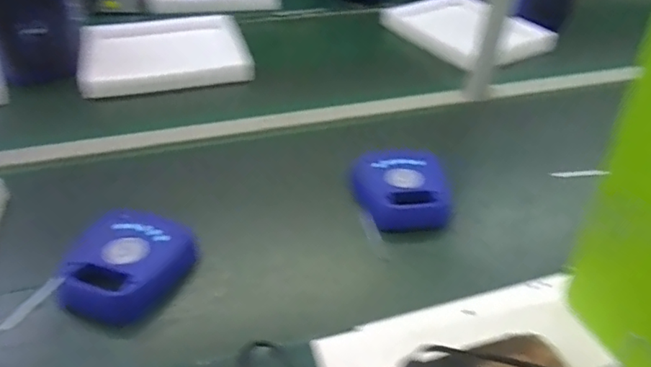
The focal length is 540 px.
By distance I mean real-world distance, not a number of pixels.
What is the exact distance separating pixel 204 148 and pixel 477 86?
60.3cm

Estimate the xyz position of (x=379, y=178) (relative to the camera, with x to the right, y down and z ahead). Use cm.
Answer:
(9.4, -0.9, 94.3)

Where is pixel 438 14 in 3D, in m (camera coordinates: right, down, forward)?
(0.304, -0.455, 1.468)

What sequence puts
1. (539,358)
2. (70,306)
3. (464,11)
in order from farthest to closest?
(464,11)
(70,306)
(539,358)

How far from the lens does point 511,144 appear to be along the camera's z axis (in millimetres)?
1266

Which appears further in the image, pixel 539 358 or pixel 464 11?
pixel 464 11

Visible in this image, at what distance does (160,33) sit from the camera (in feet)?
4.49

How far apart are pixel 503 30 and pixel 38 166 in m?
0.95

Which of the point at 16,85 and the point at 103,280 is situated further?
the point at 16,85

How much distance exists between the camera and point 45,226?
962mm

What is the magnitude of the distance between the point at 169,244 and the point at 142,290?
0.08 metres

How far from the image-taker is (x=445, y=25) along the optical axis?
1415 mm

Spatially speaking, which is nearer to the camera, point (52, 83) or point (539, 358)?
point (539, 358)

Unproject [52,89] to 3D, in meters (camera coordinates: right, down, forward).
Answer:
(-0.591, -0.205, 1.182)

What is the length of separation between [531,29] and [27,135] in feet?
3.72

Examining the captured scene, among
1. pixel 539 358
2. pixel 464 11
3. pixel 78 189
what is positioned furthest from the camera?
pixel 464 11

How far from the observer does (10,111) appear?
120.0cm

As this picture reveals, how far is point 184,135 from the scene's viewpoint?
3.564 ft

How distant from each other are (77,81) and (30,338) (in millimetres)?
609

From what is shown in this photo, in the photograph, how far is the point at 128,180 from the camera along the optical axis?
40.04 inches

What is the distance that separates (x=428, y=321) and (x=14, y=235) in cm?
72.1

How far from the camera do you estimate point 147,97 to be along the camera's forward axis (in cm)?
120.2

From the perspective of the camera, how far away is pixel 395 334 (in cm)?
72.4
